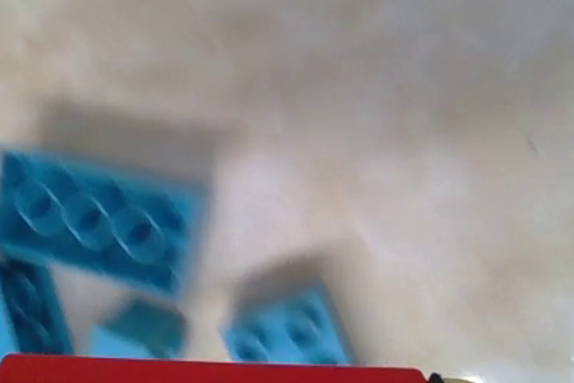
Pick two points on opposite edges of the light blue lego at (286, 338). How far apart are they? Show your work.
Physical span ~ 3.1 cm
Endpoints: (231, 354), (336, 324)
Span in the image = sqrt((336 - 231)**2 + (354 - 324)**2) = 109 px
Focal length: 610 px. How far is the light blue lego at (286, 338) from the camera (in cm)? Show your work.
Depth = focal length * physical span / span in the image = 610 * 3.1 / 109 = 17.3 cm
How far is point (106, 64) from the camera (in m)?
0.197
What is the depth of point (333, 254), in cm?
18.7
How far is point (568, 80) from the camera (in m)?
0.167
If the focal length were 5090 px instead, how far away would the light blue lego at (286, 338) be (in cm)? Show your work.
Depth = focal length * physical span / span in the image = 5090 * 3.1 / 109 = 144.8 cm
